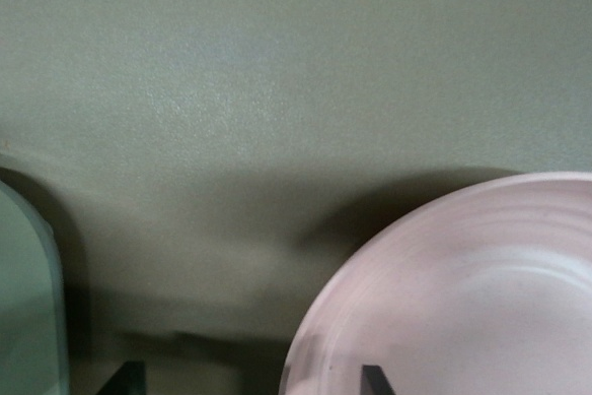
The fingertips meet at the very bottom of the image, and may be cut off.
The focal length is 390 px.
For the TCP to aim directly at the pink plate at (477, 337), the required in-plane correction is 10 cm right and 2 cm up.
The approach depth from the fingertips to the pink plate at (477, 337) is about 1 cm.
